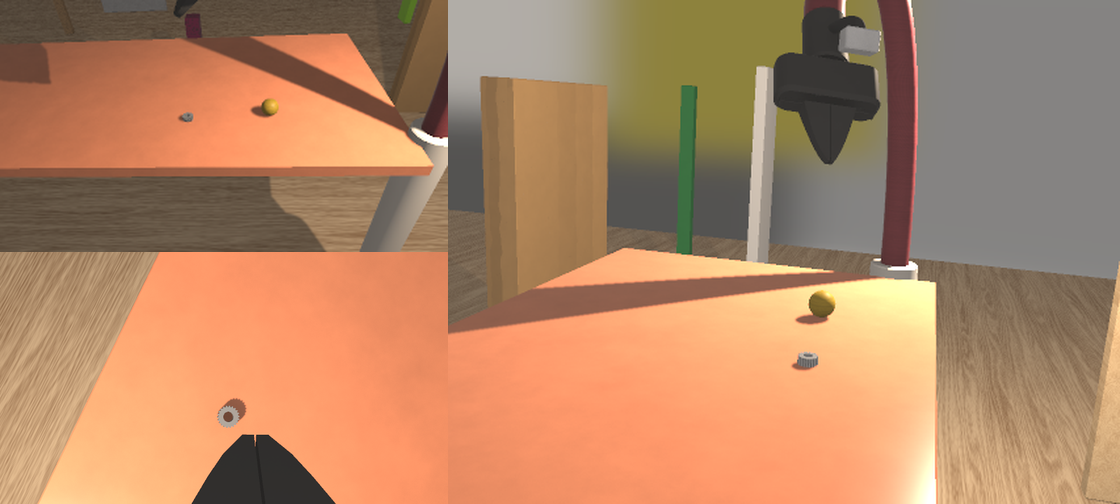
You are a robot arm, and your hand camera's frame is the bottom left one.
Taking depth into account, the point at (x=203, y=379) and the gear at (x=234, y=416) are 5.7 cm apart.
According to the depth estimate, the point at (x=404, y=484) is 36.6 cm from the camera.
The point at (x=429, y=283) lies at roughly 39.5 cm from the camera.
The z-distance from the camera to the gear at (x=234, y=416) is 35.0 cm.
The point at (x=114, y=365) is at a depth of 35.7 cm.
